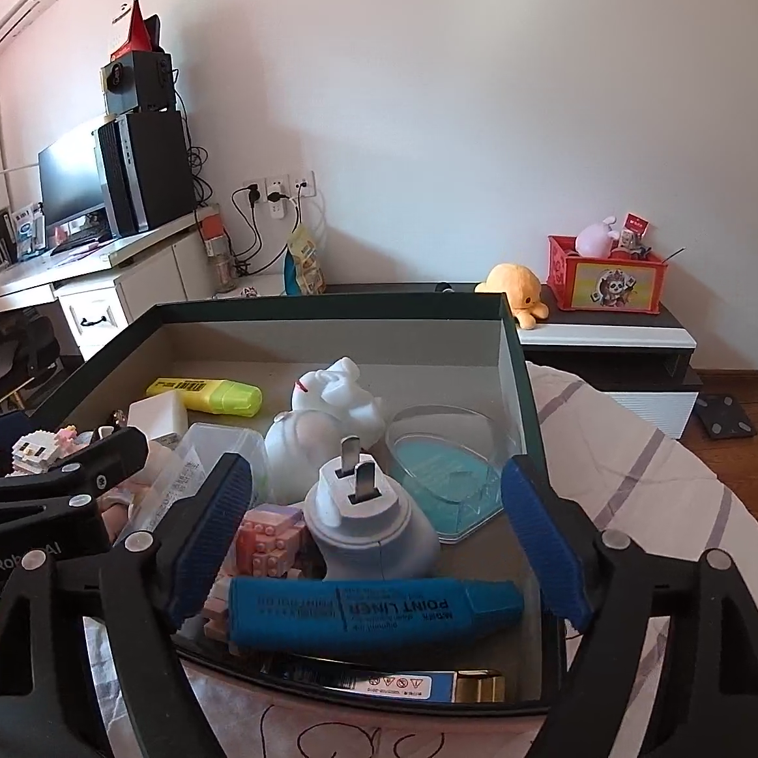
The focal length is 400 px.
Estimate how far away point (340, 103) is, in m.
1.03
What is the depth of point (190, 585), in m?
0.07
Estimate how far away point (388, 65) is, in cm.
95.3
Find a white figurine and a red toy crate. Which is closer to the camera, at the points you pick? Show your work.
White figurine: pixel (332, 388), depth ≈ 19.0 cm
Red toy crate: pixel (582, 283), depth ≈ 97.5 cm
Compare the depths: 19.0 < 97.5
Closer to the camera: white figurine
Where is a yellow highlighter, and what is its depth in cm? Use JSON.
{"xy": [202, 394], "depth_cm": 24.8}
